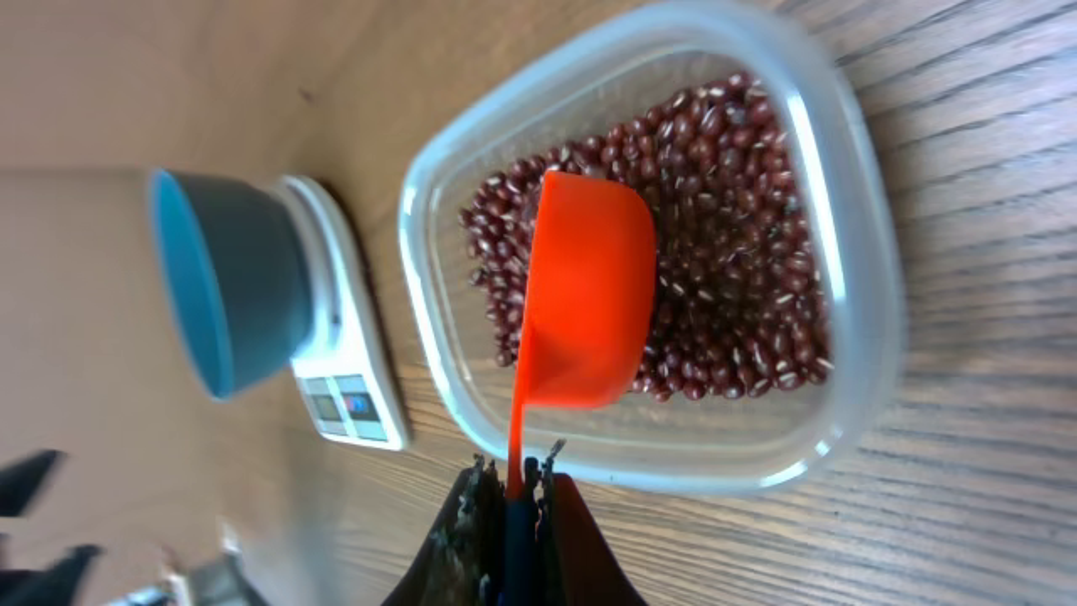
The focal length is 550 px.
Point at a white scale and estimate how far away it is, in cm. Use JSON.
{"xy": [339, 362], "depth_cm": 41.6}
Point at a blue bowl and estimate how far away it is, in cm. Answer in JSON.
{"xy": [233, 263], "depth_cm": 33.1}
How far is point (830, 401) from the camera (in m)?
0.107
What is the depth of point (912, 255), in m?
0.153
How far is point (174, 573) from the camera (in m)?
1.045
